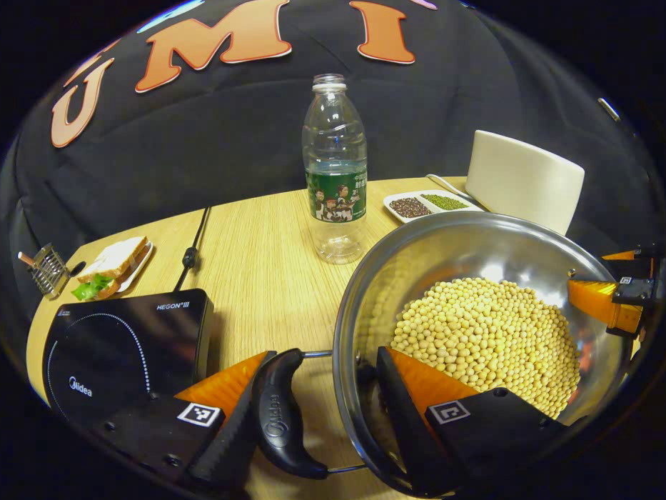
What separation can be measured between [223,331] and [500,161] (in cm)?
47.2

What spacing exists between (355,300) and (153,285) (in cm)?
29.1

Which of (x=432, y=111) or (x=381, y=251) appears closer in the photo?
(x=381, y=251)

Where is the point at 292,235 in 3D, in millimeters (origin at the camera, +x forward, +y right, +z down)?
(339, -61, -25)

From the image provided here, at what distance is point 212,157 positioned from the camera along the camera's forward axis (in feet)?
1.376

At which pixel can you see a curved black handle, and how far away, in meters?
(278, 419), 0.065 meters

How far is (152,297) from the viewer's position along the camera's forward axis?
0.163 meters

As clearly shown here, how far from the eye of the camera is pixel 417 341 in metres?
0.158

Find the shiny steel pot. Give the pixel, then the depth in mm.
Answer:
(428, 244), 184 mm

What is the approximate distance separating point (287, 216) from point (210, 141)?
0.896ft

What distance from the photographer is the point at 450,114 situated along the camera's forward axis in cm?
43.9

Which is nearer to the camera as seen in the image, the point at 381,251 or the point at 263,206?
the point at 381,251

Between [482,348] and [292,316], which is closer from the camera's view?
[482,348]

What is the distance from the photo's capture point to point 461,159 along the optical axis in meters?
0.553

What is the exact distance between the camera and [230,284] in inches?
9.90

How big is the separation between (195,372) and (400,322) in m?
0.162

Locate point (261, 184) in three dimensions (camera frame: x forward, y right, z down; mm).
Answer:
(507, -169, -179)

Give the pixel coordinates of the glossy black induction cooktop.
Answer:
[113,344]

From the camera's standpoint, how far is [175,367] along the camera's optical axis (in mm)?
107

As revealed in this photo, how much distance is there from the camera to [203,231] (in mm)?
365
